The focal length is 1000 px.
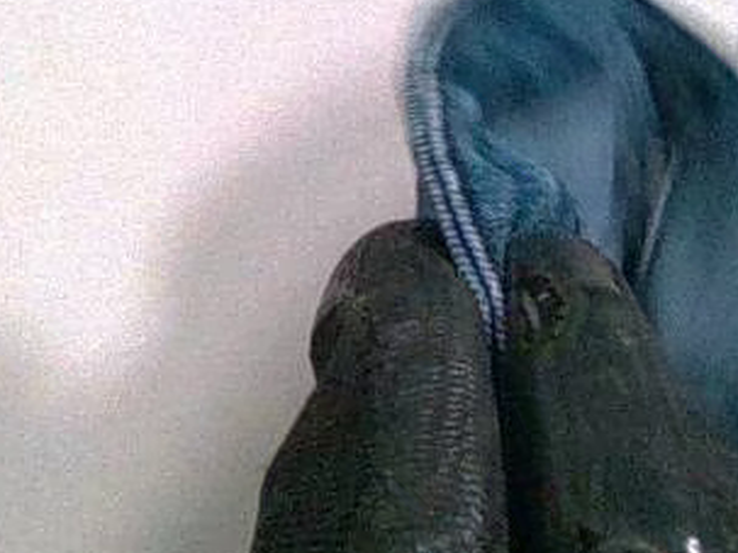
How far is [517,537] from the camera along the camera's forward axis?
0.213 ft

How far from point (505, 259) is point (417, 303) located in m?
0.012

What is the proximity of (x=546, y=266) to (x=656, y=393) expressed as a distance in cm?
1.6

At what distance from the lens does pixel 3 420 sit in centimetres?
15.4

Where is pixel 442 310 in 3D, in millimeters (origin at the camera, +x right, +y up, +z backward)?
(5, -3, -74)

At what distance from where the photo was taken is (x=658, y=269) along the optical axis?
14.7 centimetres

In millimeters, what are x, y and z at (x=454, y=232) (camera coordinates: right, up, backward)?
(7, 4, -83)

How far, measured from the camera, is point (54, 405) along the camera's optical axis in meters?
0.158

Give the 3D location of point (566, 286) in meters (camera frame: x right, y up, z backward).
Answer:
(0.015, -0.001, -0.076)

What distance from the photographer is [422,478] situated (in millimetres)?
61

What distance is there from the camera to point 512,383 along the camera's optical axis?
0.073 meters

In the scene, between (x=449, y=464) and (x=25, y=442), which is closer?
(x=449, y=464)

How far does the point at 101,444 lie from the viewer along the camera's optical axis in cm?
15.5

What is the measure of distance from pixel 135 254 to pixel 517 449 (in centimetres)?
12.5

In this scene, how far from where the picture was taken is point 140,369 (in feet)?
0.543

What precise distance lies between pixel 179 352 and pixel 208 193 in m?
0.038

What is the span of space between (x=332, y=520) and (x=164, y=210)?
0.446 ft

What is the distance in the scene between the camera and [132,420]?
159mm
